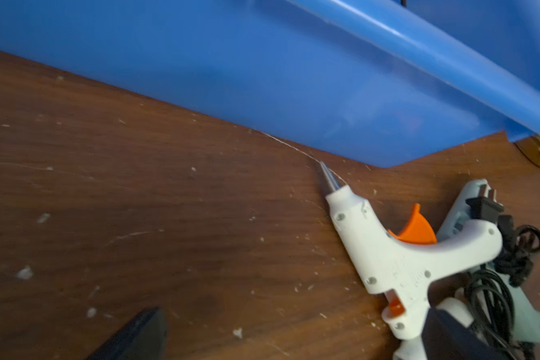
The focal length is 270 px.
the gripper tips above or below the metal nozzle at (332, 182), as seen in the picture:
below
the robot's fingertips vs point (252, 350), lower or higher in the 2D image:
higher
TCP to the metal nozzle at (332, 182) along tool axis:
10.8 cm
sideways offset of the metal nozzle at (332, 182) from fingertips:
right 3.2 cm
